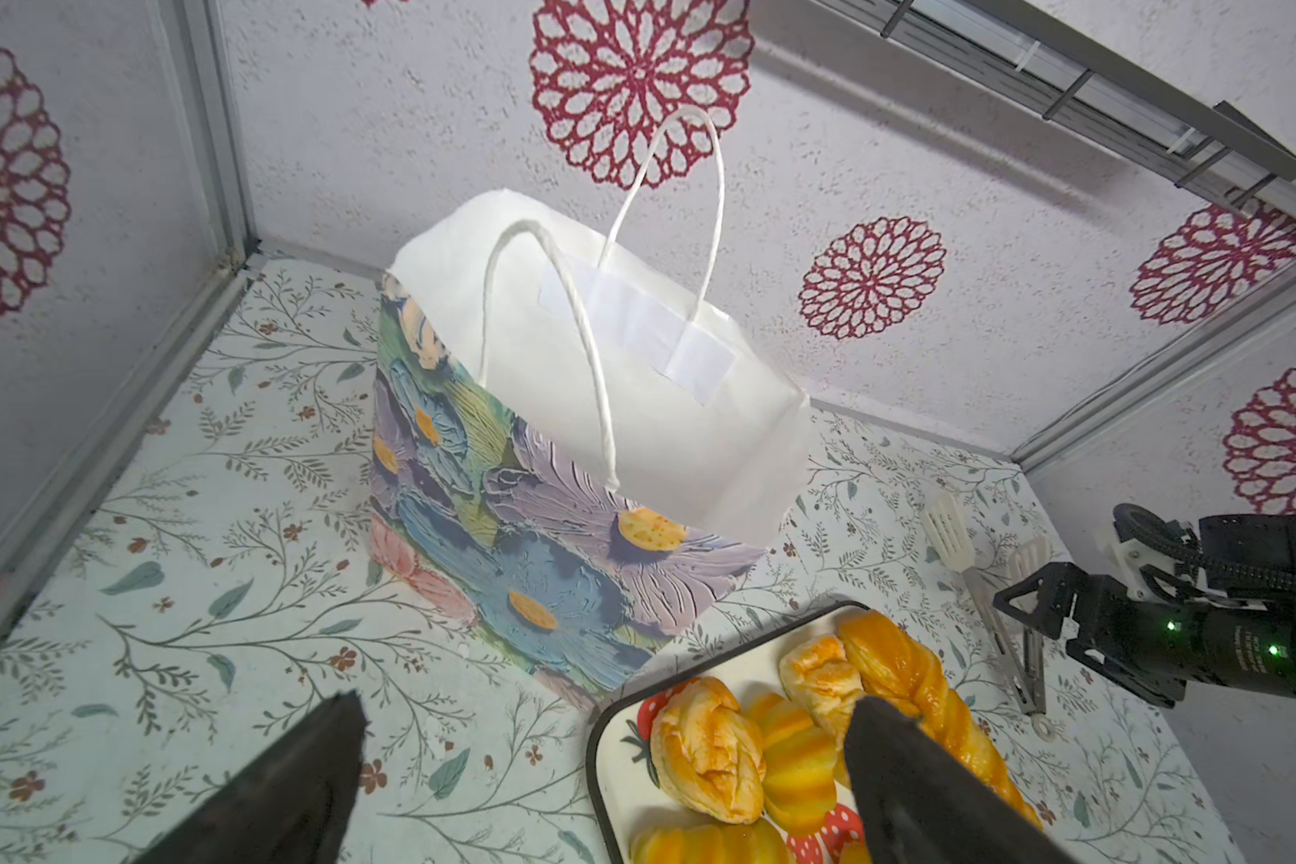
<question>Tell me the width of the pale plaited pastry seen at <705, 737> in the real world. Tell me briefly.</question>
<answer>I'd say 3.3 inches.</answer>
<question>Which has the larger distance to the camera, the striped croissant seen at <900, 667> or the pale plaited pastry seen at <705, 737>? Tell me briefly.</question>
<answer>It's the striped croissant.</answer>
